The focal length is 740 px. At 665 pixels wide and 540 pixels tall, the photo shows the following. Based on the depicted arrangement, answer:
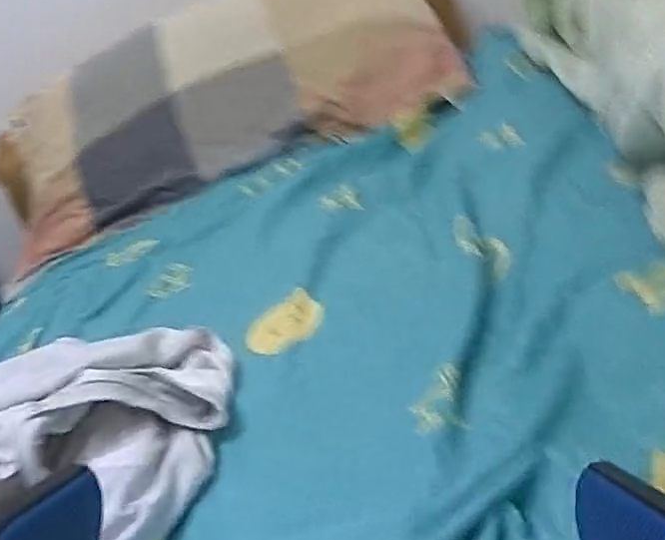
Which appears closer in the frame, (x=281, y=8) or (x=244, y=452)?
(x=244, y=452)

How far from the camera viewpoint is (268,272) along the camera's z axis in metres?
0.711

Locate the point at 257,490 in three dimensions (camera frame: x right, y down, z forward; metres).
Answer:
(-0.047, 0.138, 0.449)

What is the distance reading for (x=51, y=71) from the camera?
1308 mm

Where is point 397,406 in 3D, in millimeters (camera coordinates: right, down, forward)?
(42, 87, 469)

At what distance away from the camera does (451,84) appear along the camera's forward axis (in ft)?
3.230

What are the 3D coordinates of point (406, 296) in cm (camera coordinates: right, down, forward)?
(5.9, 2.1, 58.8)

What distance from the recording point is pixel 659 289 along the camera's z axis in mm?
483

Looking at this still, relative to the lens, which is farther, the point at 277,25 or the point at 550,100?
the point at 277,25

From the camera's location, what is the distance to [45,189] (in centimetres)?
111.2

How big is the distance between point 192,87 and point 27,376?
66.4 centimetres

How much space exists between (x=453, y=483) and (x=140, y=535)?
186 millimetres

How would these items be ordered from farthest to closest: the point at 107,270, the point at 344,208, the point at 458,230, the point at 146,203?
the point at 146,203 > the point at 107,270 > the point at 344,208 > the point at 458,230

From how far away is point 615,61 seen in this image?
1.715 ft

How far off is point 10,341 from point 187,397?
42.8 cm

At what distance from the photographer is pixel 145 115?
1087mm

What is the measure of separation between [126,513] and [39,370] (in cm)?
17.6

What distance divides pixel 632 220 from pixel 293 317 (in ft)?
0.959

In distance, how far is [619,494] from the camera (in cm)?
11.5

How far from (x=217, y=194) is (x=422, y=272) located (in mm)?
428

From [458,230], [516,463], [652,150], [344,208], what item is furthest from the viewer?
[344,208]

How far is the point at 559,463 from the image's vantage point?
35.4 cm
